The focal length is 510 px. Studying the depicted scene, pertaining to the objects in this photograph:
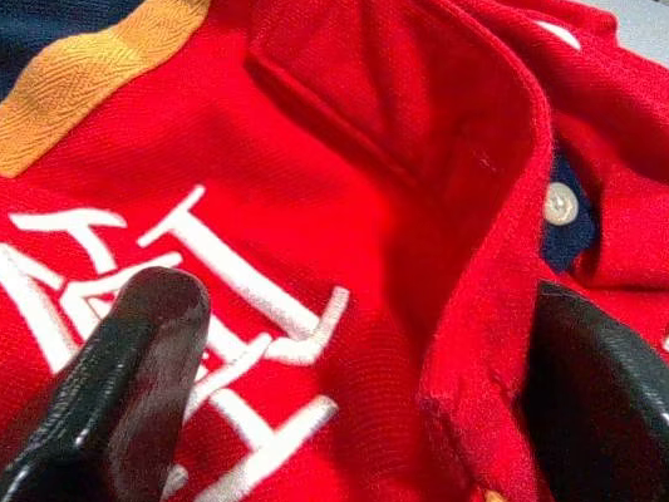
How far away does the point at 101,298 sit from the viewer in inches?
3.97

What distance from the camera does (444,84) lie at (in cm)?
11.1

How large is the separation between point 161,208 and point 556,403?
0.093 meters

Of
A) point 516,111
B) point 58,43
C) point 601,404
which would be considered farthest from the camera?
point 58,43

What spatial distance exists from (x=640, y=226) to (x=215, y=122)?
0.394 ft

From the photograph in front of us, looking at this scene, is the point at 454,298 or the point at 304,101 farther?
the point at 304,101

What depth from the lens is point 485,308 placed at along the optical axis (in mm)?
70

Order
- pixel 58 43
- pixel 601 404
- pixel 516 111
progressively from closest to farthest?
pixel 601 404, pixel 516 111, pixel 58 43

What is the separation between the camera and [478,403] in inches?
2.62

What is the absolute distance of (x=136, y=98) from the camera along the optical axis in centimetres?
13.2

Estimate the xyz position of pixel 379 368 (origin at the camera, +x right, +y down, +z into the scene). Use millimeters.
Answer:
(8, 22, 96)

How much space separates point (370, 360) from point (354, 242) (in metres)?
0.030

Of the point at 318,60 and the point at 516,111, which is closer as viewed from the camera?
the point at 516,111

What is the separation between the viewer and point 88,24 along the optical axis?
13.3 centimetres

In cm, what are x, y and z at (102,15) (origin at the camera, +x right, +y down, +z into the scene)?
(-6.3, -6.4, 13.4)

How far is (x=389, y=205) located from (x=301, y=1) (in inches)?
2.24

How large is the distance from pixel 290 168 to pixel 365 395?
57 mm

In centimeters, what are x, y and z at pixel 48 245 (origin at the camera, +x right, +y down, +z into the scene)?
(-6.1, -0.1, 10.5)

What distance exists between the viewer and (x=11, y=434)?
2.32 inches

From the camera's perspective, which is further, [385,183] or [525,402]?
[385,183]

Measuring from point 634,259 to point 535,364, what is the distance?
8.1 cm

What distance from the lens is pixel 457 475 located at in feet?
0.210

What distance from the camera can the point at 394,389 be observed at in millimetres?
91
